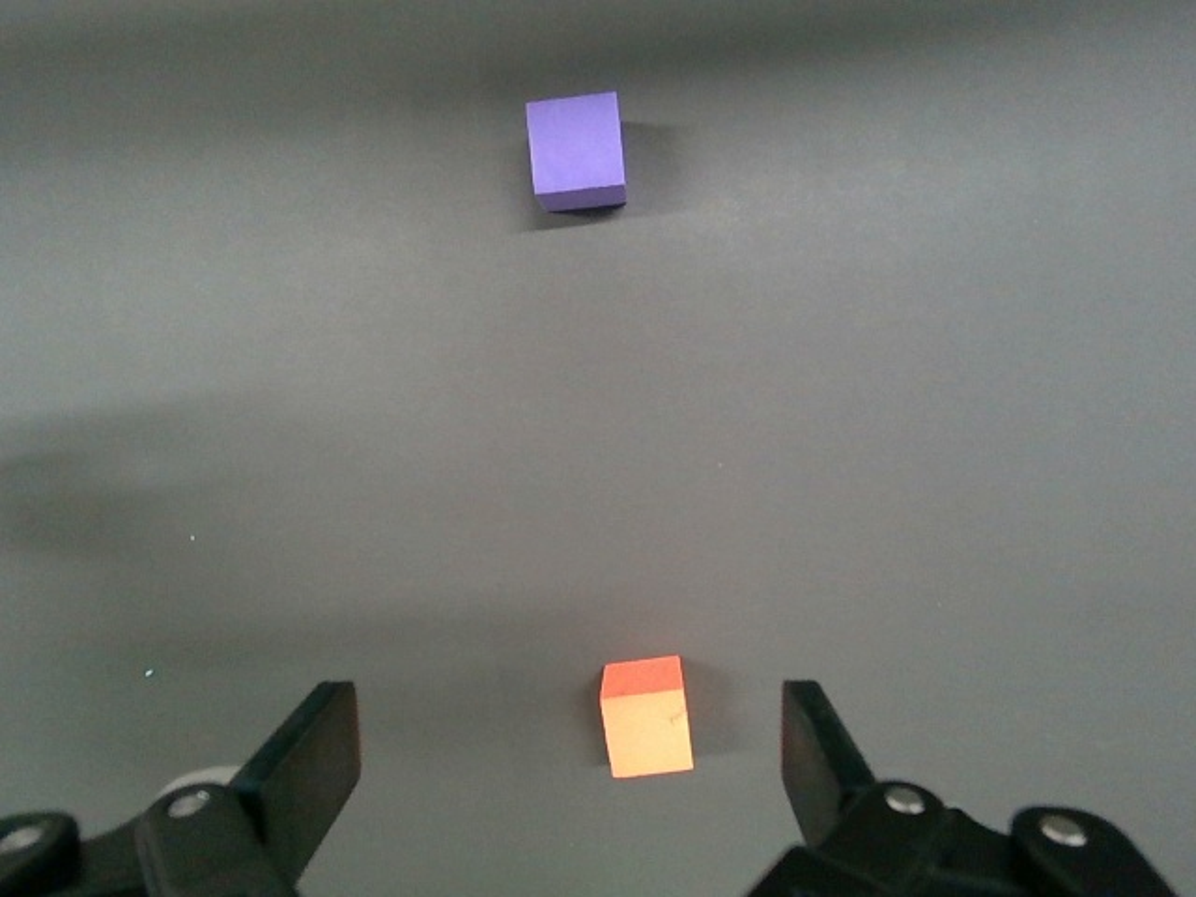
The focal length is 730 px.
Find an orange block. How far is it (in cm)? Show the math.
Location: (645, 718)
Endpoints: (638, 660), (652, 775)
Size in pixels = √((652 − 638)² + (775 − 660)²) = 116 px
Actual size ≈ 8.4 cm
Distance from the camera = focal length × actual size ÷ size in pixels = 730 × 8.4 ÷ 116 = 52.9 cm
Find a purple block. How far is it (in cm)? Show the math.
Location: (574, 139)
Endpoints: (532, 157), (621, 148)
Size in pixels = √((621 − 532)² + (157 − 148)²) = 89 px
Actual size ≈ 6.0 cm
Distance from the camera = focal length × actual size ÷ size in pixels = 730 × 6.0 ÷ 89 = 49.2 cm
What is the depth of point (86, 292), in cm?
56.8
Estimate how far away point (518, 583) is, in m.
0.577
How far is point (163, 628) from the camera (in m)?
0.600
